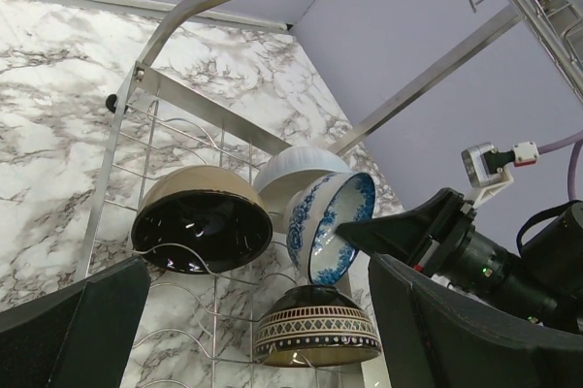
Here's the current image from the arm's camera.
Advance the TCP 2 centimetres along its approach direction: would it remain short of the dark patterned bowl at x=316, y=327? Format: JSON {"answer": true}
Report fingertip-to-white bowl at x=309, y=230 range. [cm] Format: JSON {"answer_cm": 17.7}
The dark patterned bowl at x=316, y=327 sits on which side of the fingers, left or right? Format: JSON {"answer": "right"}
